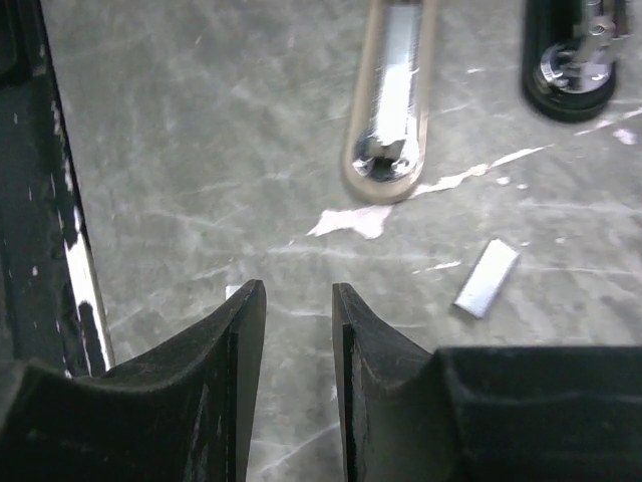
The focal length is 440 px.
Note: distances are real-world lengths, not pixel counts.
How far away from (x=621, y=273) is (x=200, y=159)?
0.20 meters

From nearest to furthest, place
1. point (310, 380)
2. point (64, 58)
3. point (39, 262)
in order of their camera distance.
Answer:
point (310, 380), point (39, 262), point (64, 58)

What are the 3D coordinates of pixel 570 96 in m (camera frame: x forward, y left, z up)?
(0.198, -0.114, 0.066)

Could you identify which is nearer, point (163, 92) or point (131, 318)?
point (131, 318)

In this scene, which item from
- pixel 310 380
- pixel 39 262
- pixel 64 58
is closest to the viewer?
pixel 310 380

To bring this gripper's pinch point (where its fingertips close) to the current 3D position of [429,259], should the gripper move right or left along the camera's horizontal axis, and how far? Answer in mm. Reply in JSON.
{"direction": "right", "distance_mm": 56}

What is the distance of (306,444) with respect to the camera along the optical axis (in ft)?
0.59

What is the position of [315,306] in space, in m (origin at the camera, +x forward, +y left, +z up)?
(0.193, 0.002, -0.029)

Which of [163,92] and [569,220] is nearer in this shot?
[569,220]

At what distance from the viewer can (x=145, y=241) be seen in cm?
20.7

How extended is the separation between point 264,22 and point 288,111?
5.7cm

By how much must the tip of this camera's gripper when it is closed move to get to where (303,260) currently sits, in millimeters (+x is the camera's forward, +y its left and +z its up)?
(50, 0, 9)

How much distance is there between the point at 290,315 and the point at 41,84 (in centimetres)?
18.7

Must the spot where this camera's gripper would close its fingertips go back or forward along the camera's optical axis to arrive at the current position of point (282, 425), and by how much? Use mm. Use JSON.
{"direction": "forward", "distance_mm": 33}

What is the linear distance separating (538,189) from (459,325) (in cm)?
7.2

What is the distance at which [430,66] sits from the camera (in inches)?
8.43

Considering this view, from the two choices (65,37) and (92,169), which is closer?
(92,169)

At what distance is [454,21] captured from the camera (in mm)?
223

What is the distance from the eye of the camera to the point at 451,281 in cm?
19.1

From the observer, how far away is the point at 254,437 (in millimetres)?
181

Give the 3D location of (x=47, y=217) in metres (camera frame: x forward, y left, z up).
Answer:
(0.213, 0.136, 0.012)

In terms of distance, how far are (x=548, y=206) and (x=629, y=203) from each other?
3.5cm

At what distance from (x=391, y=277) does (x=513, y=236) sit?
0.187ft

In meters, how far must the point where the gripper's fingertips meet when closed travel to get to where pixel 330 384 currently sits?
0.06

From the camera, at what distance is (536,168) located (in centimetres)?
20.1

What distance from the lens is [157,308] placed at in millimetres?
199

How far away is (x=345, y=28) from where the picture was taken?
228mm
